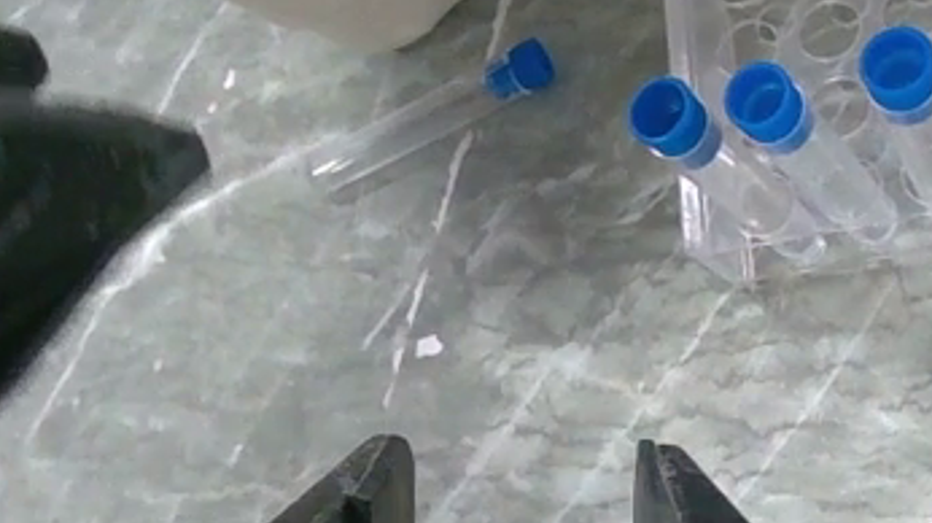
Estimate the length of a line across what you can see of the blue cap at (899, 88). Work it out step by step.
Physical size ~ 1.6 cm
Edges: (899, 28), (899, 122)
Size in pixels = 122 - 28 = 94 px
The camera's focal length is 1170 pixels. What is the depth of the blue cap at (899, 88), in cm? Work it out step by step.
Distance from the camera = focal length * physical size / size in pixels = 1170 * 1.6 / 94 = 19.9 cm
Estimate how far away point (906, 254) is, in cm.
27.8
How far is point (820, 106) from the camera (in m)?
0.29
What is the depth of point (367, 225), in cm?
35.3
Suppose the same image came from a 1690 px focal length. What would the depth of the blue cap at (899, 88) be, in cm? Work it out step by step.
Distance from the camera = focal length * physical size / size in pixels = 1690 * 1.6 / 94 = 28.8 cm
